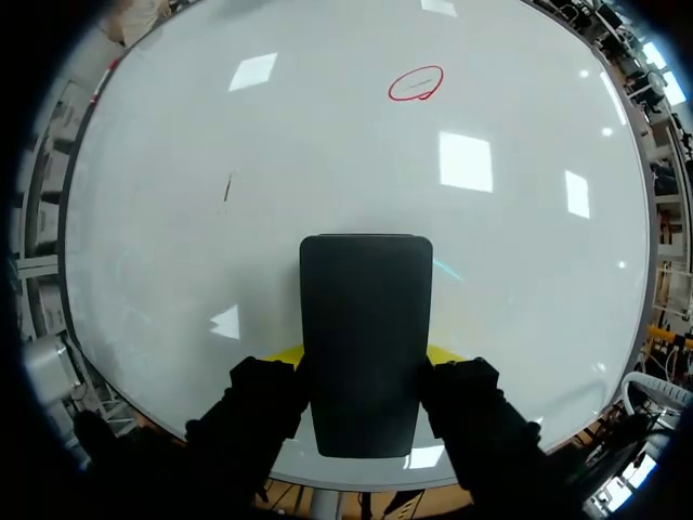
1. Please determine whether pixel (321, 67) is closer to the camera than pixel (426, 285). (Y/N)
N
2. Please determine whether pixel (390, 251) is closer to the camera than pixel (172, 326). (Y/N)
Y
3. Please determine whether pixel (324, 443) is closer to the camera than pixel (265, 212). (Y/N)
Y
